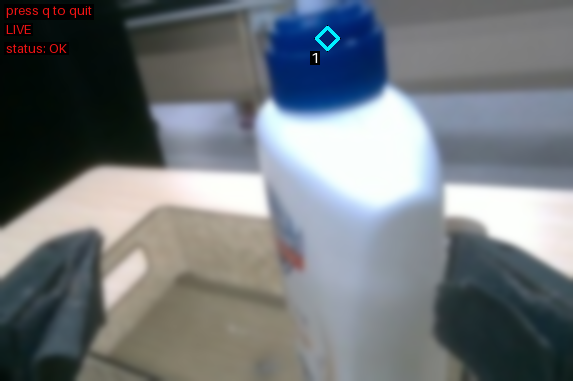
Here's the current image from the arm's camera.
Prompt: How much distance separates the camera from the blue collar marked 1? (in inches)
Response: Its depth is about 4.9 inches.

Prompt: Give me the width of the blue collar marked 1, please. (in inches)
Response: Looks like 1.3 inches.

